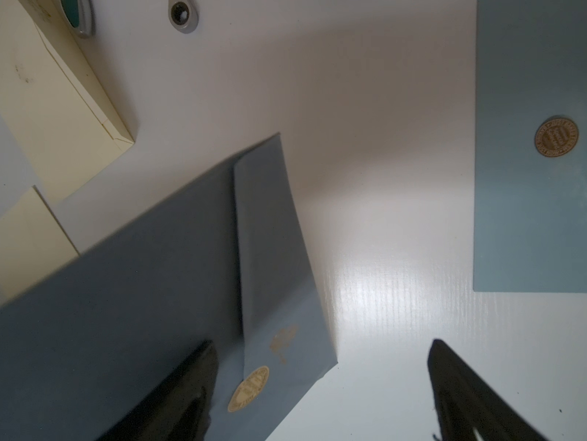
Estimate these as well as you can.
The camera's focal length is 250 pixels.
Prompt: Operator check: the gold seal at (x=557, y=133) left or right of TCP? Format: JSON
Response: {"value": "right"}

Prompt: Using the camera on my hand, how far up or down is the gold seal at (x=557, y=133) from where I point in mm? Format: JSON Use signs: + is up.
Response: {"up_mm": 57}

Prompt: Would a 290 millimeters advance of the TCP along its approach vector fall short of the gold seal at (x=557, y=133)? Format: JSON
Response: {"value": false}

